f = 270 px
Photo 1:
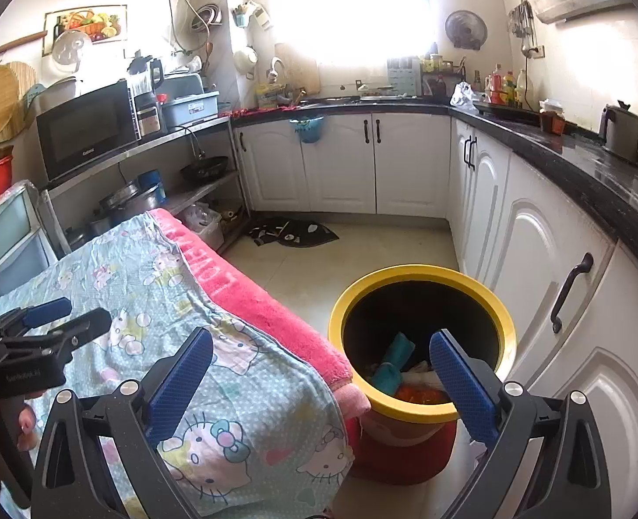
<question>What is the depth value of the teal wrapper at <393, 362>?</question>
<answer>0.5 meters.</answer>
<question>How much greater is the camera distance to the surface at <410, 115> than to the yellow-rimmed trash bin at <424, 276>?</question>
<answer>0.7 meters.</answer>
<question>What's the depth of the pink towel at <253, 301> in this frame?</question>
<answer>0.3 meters.</answer>
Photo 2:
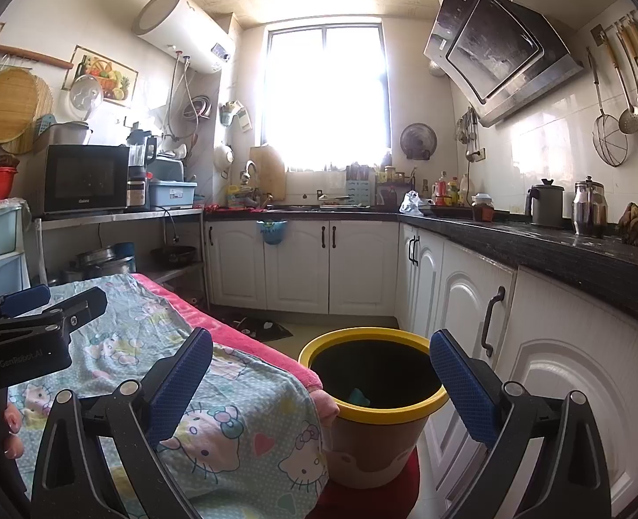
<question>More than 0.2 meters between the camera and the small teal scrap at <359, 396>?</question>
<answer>Yes.</answer>
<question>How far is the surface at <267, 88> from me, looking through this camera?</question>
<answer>2.1 meters.</answer>
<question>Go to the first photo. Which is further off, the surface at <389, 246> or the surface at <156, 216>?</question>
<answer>The surface at <389, 246>.</answer>
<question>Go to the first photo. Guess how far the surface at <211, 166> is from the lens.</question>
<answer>1.4 meters.</answer>
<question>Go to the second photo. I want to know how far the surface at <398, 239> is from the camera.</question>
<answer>1.5 meters.</answer>
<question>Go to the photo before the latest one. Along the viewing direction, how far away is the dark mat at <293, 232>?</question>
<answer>1.6 meters.</answer>
